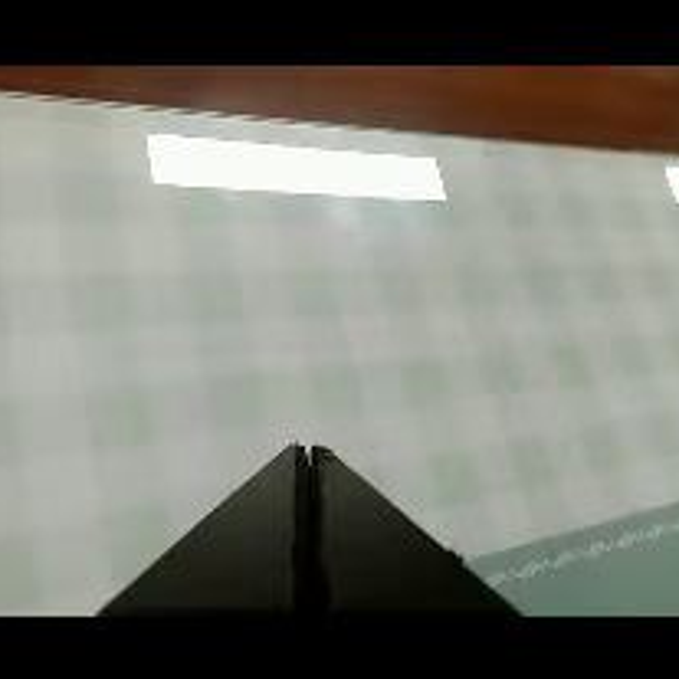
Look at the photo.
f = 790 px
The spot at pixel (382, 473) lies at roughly 0.54 metres from the camera.
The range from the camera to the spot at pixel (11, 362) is 0.45 metres.
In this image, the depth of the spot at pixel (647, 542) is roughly 0.62 metres.
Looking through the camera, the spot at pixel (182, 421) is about 0.49 metres away.
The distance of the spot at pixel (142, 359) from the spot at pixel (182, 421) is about 0.05 metres.
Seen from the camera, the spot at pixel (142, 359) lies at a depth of 0.49 metres.
